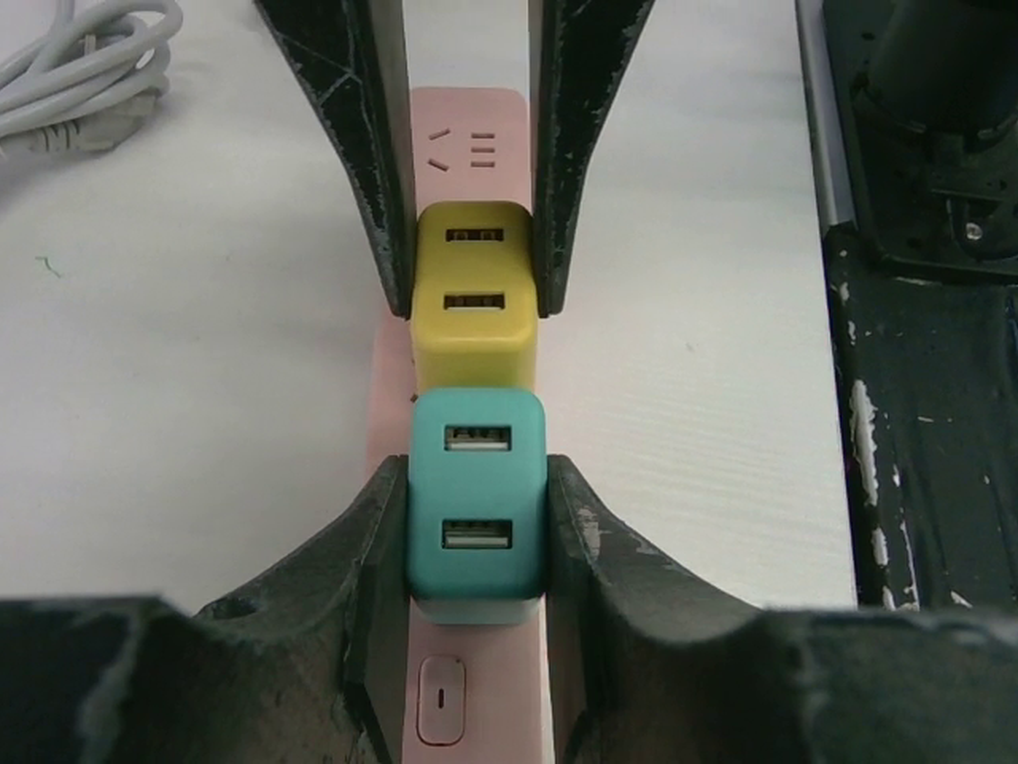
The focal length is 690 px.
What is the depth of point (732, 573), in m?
0.209
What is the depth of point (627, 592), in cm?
7.8
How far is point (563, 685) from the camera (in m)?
0.094
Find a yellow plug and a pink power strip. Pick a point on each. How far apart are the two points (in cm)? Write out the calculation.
Yellow plug: pixel (473, 314), depth ≈ 13.8 cm
Pink power strip: pixel (477, 712), depth ≈ 14.7 cm
Gap across the image ≈ 8.5 cm
Depth gap = 14.7 - 13.8 = 0.9 cm
Straight-line distance = √(gap across the image² + depth gap²) = √(8.5² + 0.9²) = 8.5 cm
